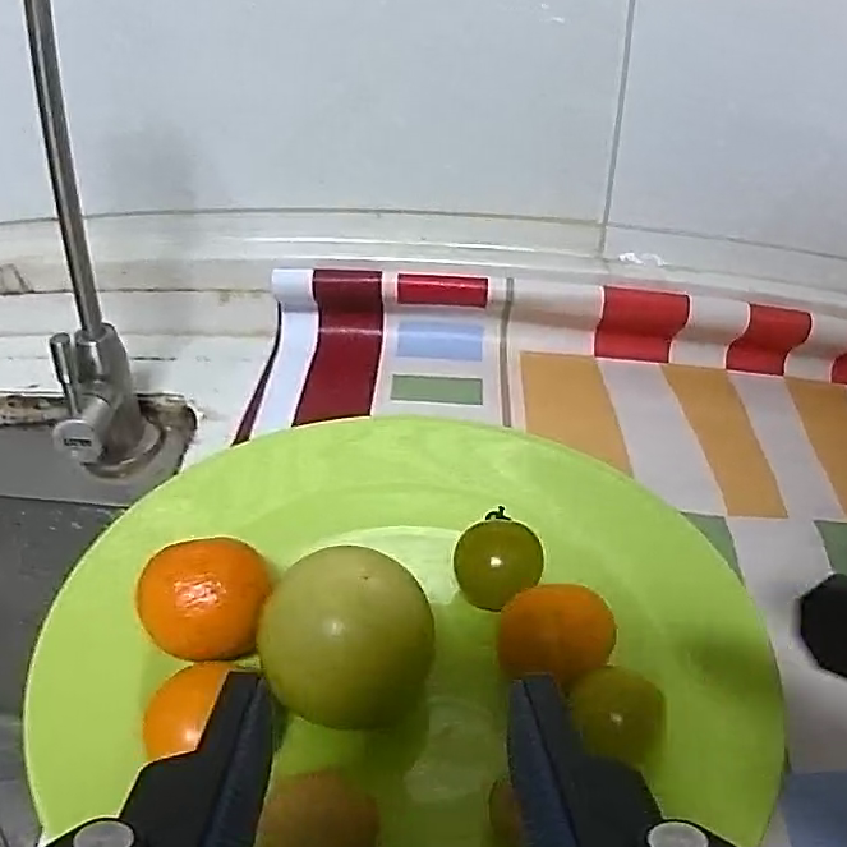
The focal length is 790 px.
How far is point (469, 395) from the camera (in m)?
0.35
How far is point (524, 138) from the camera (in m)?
0.33
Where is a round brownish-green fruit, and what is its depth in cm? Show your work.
Pixel: (345, 633)
Opposite edges: (346, 546), (346, 728)
Size in pixels = 728 - 546 = 182 px
Actual size ~ 4.8 cm
Distance = focal length * actual size / size in pixels = 790 * 4.8 / 182 = 20.8 cm
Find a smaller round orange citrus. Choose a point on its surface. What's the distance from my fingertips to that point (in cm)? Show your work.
Where the fingertips would meet: pixel (387, 700), depth ~ 13.1 cm
Smaller round orange citrus: pixel (558, 633), depth ~ 20.7 cm
Ahead = object depth - fingertip depth = 20.7 - 13.1 = 7.6 cm
Right of the fingertips ~ 4.6 cm
Down from the fingertips ~ 0.2 cm
Total distance = sqrt(ahead**2 + right**2 + down**2) = sqrt(7.6**2 + 4.6**2 + 0.2**2) = 8.9 cm
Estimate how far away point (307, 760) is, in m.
0.21
